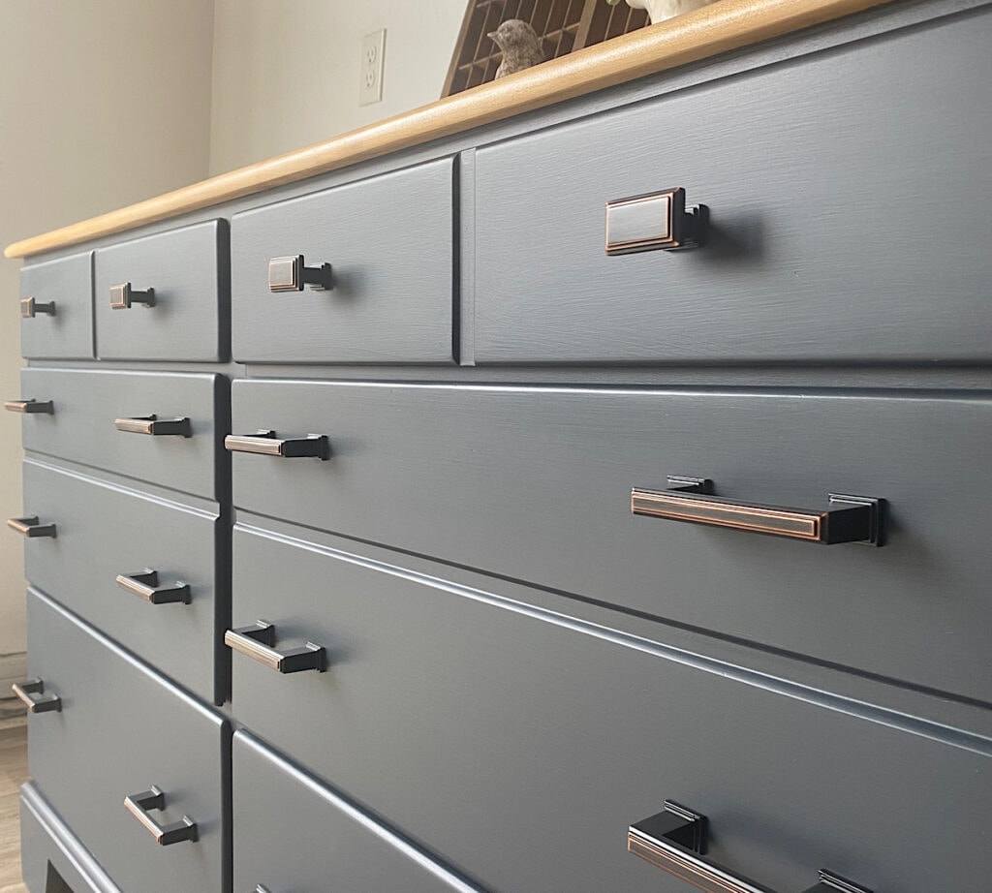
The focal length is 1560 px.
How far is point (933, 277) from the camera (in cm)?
92.0
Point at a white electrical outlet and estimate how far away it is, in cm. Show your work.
Pixel: (372, 68)
Opposite edges: (367, 105), (376, 31)
Size in pixels = sqrt((376 - 367)**2 + (105 - 31)**2) = 75 px
True size ~ 10.5 cm
Distance = focal length * true size / size in pixels = 1560 * 10.5 / 75 = 218.4 cm
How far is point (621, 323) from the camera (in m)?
1.061
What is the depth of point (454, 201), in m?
1.178
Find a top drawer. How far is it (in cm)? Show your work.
Pixel: (364, 273)
Opposite edges: (233, 319), (451, 233)
Size in pixels = sqrt((451 - 233)**2 + (319 - 233)**2) = 234 px
True size ~ 19.0 cm
Distance = focal length * true size / size in pixels = 1560 * 19.0 / 234 = 126.7 cm
